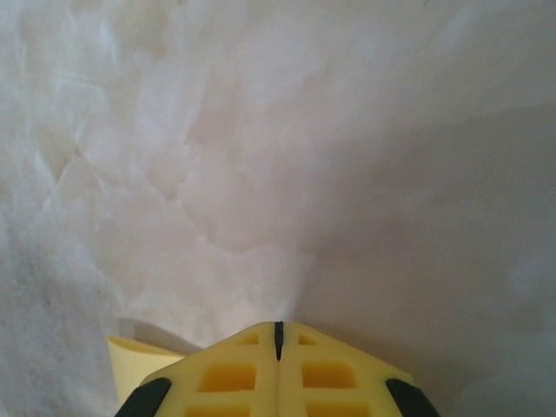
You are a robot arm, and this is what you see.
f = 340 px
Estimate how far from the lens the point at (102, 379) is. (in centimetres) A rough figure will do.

17 cm.

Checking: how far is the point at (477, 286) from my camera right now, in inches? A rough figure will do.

3 in.

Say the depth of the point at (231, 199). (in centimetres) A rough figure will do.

11 cm.

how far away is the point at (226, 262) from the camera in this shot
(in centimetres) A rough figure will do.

11 cm.

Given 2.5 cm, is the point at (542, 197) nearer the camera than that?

Nope.

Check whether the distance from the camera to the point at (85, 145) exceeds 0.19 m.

Nope.

